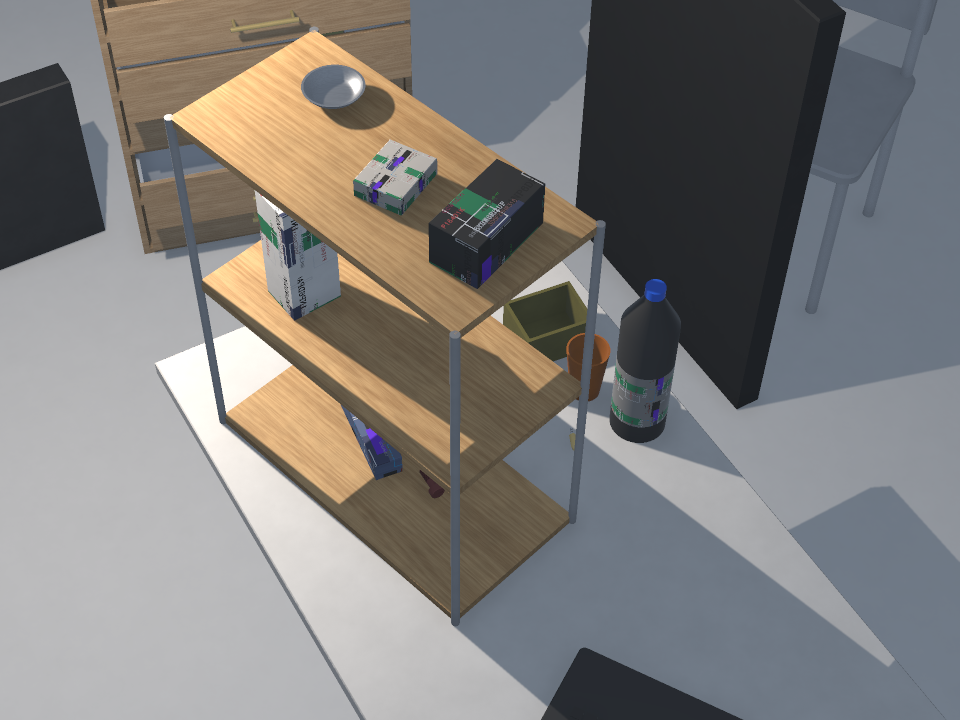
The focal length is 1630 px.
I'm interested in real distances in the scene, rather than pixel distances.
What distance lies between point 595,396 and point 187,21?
1.390m

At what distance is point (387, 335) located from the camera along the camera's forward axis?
2.238 meters

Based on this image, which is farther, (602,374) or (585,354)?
(602,374)

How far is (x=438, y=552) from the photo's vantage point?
2.378 metres

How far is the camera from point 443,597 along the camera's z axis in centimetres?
232.9

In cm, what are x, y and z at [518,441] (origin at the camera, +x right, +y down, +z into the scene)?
(5.0, 10.6, 212.8)

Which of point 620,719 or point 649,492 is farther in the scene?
point 649,492

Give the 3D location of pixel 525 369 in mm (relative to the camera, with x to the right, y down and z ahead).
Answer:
(61, 13, 2202)

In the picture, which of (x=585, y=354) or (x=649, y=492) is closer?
(x=585, y=354)

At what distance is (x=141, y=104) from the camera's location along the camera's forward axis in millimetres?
3558

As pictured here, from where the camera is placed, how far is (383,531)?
94.49 inches

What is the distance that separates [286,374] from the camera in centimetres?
258.8

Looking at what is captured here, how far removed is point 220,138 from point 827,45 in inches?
53.14

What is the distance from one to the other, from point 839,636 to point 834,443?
4.669ft

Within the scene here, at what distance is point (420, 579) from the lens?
234.8cm

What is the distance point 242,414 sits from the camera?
253.6 cm

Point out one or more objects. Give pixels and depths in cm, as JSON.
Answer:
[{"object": "box", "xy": [296, 262], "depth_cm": 217.3}]

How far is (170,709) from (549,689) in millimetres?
1247
